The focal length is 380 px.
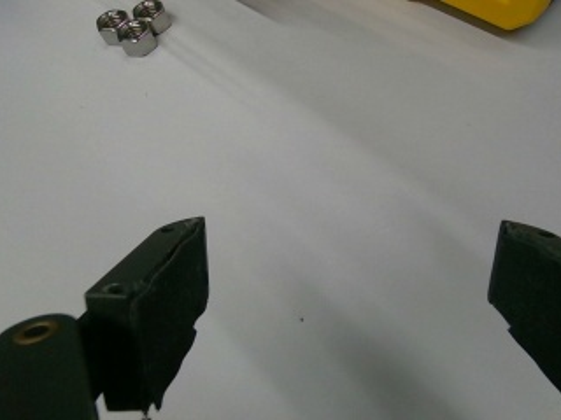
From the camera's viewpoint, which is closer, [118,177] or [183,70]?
[118,177]

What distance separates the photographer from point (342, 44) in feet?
0.75

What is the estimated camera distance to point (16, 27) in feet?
0.97

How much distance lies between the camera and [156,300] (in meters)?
0.07

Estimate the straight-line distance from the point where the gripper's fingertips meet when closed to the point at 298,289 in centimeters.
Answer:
6.3

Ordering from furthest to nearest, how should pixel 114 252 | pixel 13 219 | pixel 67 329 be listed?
pixel 13 219 > pixel 114 252 > pixel 67 329

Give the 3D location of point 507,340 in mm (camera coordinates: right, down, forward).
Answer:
(89, 51, 142)

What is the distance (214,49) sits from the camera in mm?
247

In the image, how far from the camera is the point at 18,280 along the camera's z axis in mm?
196

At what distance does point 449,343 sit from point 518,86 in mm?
142

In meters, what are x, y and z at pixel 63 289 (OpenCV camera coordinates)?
(-0.102, 0.038, 0.189)

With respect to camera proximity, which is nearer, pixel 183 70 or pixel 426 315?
pixel 426 315

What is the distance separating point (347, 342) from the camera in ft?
0.50

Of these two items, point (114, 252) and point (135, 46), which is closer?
point (114, 252)

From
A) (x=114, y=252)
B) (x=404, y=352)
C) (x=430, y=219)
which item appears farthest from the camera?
(x=114, y=252)

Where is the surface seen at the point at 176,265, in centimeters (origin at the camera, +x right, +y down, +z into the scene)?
(-2.1, 1.1, 8.0)

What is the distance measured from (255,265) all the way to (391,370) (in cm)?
7.3

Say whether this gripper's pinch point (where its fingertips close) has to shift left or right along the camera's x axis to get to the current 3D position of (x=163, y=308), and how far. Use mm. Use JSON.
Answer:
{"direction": "left", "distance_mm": 40}

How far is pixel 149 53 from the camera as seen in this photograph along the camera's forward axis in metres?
0.26

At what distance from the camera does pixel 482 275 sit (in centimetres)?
15.4

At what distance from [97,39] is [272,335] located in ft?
0.78

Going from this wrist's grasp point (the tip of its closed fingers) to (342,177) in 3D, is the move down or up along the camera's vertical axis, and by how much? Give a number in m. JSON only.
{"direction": "up", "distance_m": 0.023}

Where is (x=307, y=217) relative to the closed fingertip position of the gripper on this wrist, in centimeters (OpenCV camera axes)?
(-0.5, -0.3, 7.0)

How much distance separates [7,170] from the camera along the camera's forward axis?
0.758 ft

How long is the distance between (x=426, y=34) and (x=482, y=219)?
0.12 m

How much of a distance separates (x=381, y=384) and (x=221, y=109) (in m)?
0.17

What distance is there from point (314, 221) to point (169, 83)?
0.13 meters
